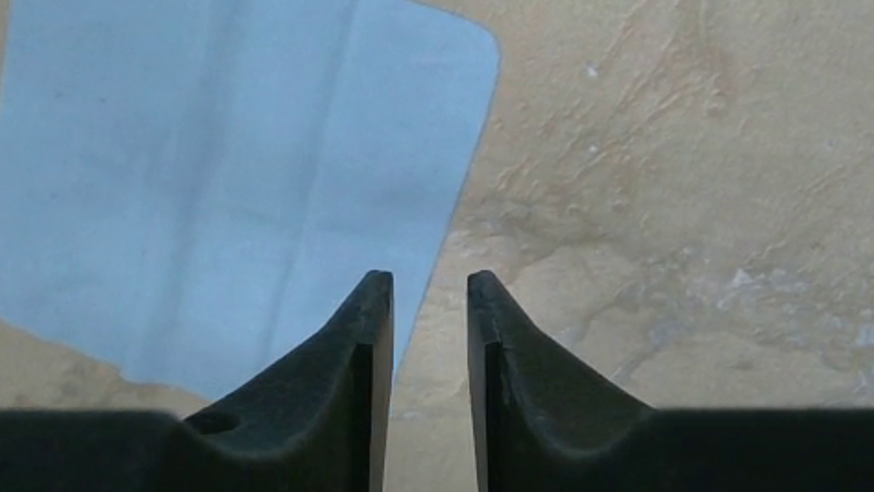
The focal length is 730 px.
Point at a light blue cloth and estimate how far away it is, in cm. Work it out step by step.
Position in the image: (235, 130)
Endpoints: (0, 95), (439, 249)
Span in the image = sqrt((439 - 0)^2 + (249 - 95)^2) = 465 px
Physical span ≈ 13.2 cm
Depth = focal length * physical span / span in the image = 730 * 13.2 / 465 = 20.7 cm
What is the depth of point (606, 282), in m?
0.20
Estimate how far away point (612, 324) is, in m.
0.21
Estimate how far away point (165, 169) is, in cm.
20.6
